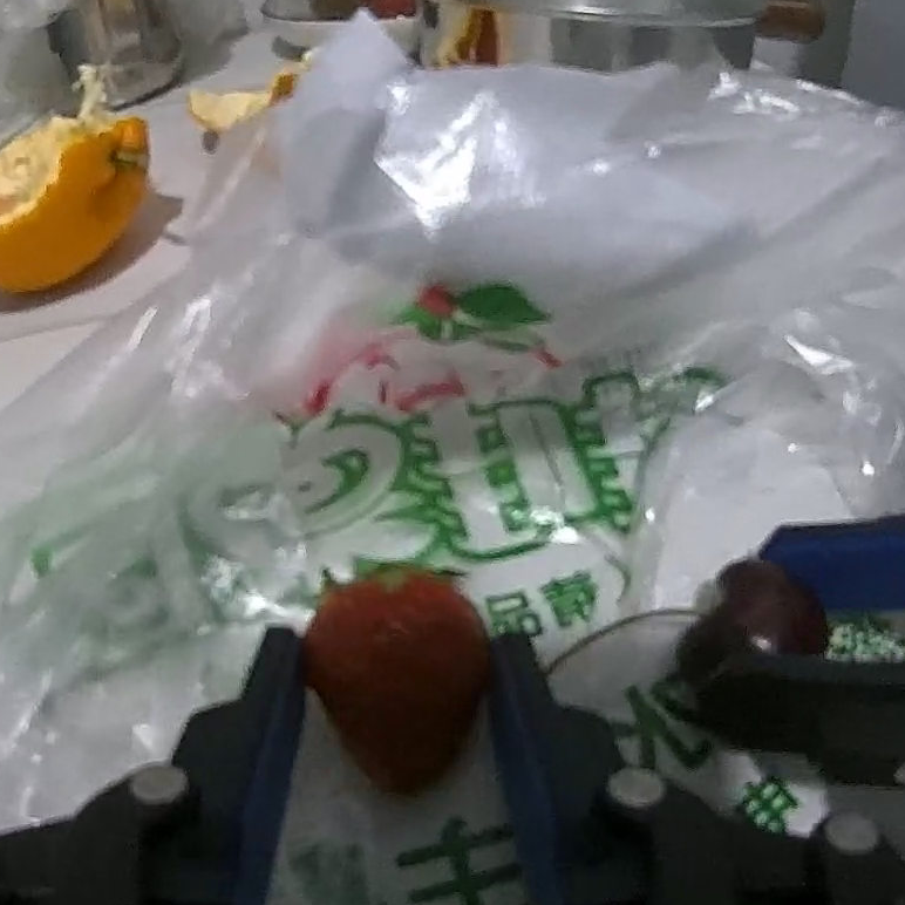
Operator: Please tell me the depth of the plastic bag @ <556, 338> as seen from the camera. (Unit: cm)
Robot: I'd say 12.3cm.
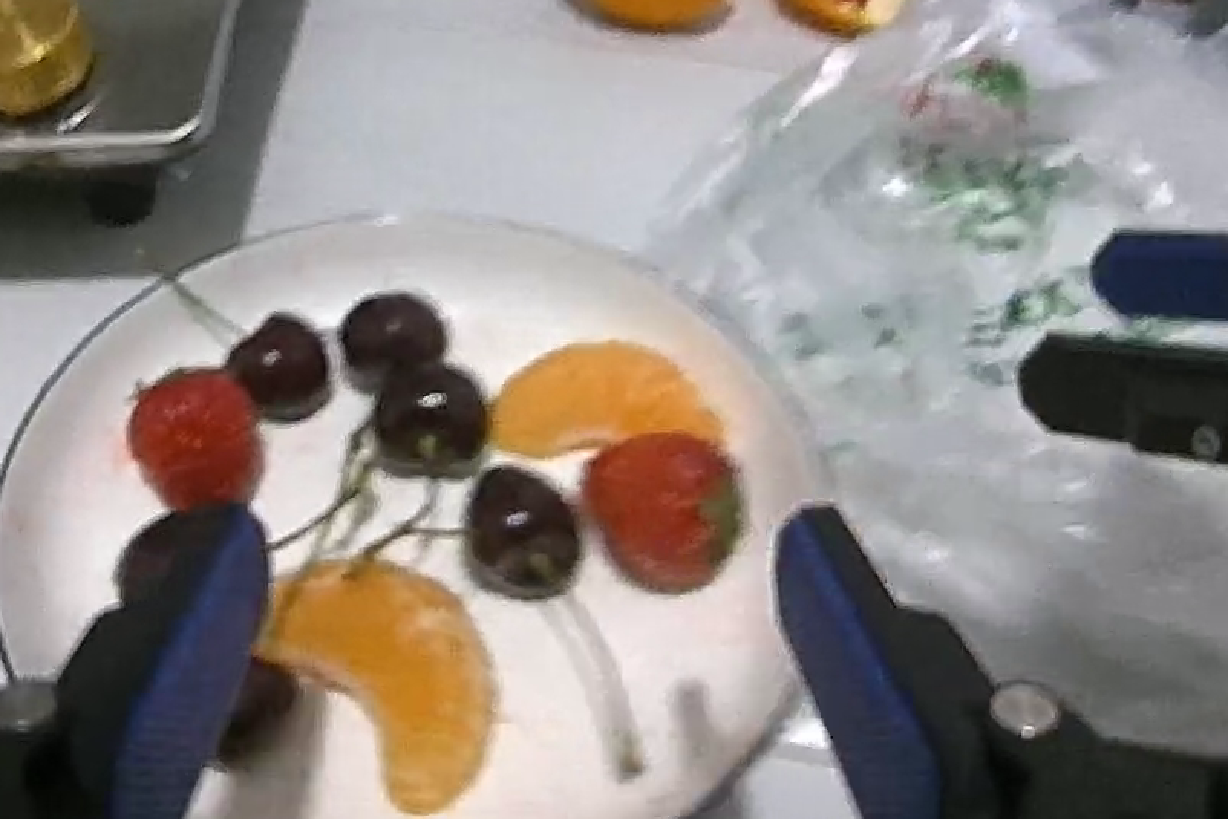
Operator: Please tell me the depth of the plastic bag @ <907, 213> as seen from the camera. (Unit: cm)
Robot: I'd say 33.2cm.
